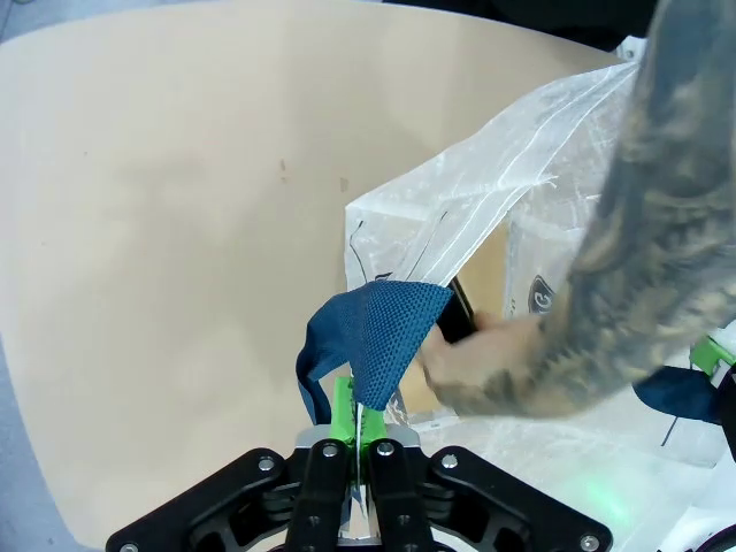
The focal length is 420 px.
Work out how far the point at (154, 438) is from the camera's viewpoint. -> Close to 367 mm.
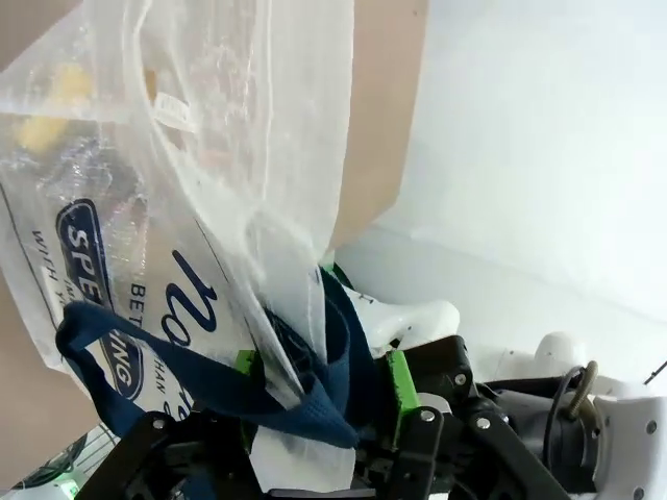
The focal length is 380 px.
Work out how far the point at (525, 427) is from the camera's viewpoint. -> Close to 164 mm.
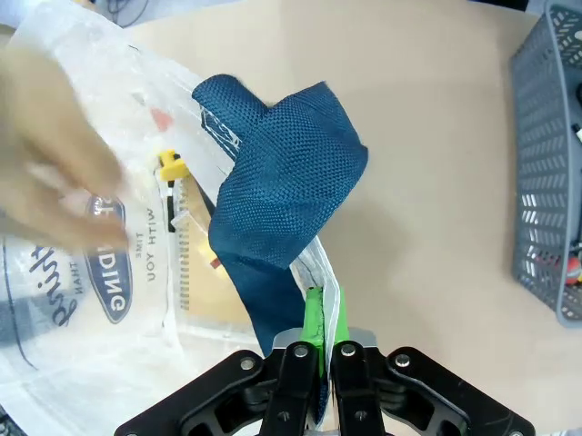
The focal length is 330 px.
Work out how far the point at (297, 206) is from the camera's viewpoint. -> Close to 120 mm.
